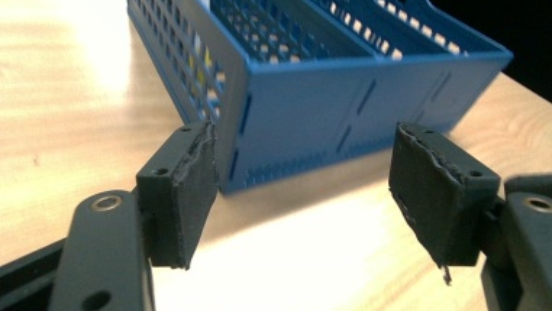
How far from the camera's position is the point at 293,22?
242mm

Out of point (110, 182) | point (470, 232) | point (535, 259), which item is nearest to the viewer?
point (535, 259)

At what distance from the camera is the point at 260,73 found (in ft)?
0.452

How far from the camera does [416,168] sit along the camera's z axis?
0.294 ft

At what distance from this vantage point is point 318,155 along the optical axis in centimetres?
21.3

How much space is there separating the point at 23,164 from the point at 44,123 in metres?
0.034

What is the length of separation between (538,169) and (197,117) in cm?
34.0

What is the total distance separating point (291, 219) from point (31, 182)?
0.143m

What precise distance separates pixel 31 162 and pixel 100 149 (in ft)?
0.113

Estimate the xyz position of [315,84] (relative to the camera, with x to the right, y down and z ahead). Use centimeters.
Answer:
(2.0, -3.6, 15.9)

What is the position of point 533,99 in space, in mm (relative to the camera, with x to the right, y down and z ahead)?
(383, -84, 451)

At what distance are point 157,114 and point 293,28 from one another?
0.122m

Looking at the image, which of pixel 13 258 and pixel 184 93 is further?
pixel 184 93

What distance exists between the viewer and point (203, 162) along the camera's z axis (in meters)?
0.092

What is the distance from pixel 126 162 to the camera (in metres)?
0.192

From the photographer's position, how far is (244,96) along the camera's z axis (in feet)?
0.477

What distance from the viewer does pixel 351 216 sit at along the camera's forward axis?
0.207 metres

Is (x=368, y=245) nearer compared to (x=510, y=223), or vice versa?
(x=510, y=223)

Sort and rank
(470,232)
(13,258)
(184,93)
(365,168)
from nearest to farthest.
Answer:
(470,232), (13,258), (184,93), (365,168)

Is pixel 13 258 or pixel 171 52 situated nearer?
pixel 13 258

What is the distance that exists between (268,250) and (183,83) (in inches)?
5.07

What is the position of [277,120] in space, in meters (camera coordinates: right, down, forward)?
(0.001, -0.018, 0.165)

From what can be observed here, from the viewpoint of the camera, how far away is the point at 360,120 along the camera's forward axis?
208 millimetres
